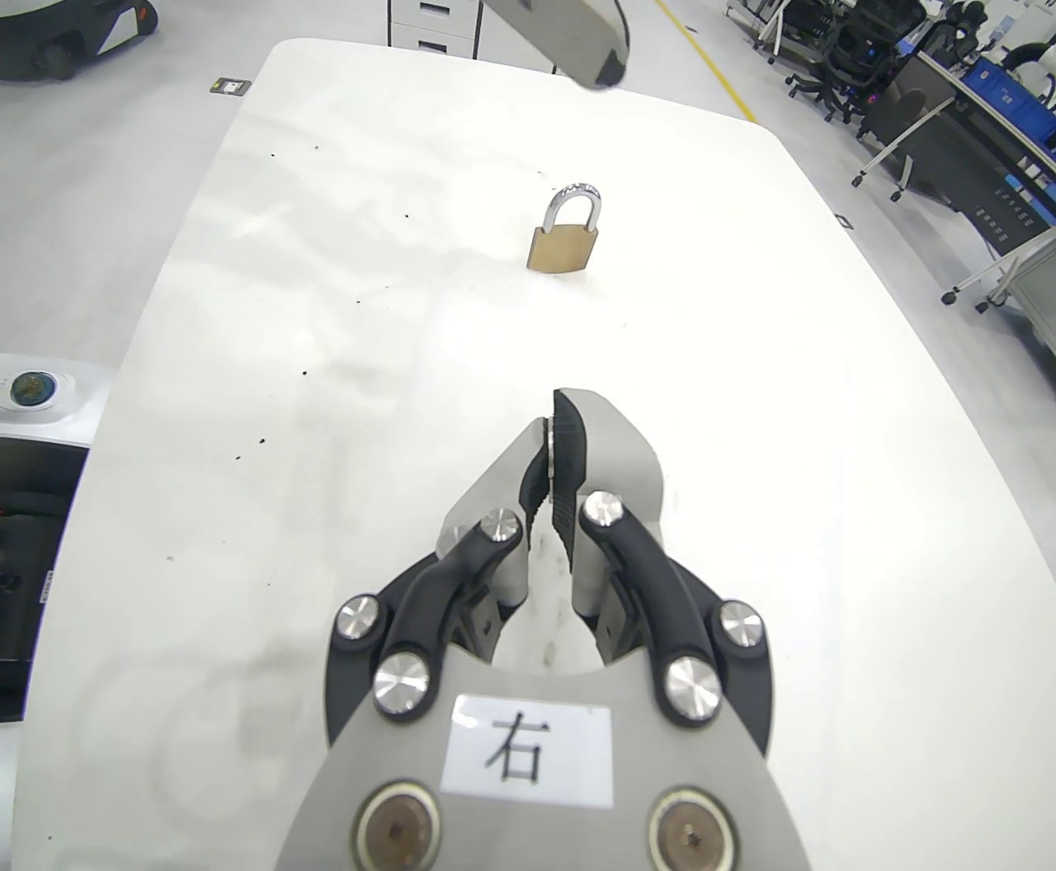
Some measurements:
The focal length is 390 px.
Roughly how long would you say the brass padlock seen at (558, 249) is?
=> About 6 centimeters.
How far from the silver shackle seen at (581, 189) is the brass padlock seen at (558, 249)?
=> About 4 centimeters.
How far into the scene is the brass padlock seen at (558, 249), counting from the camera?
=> About 26 centimeters.
